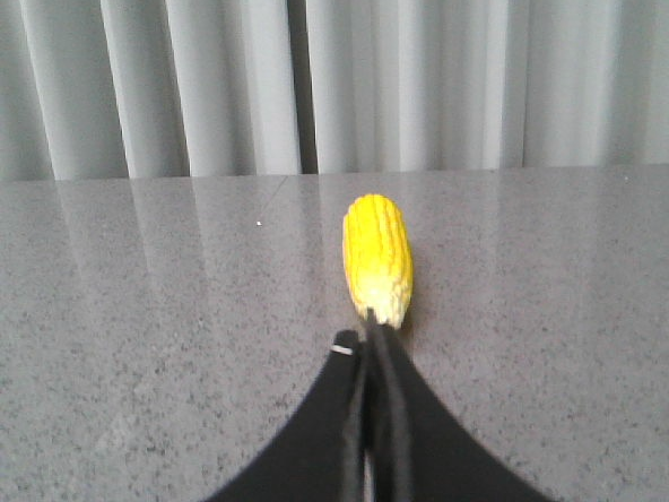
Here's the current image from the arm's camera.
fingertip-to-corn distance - 24.5 centimetres
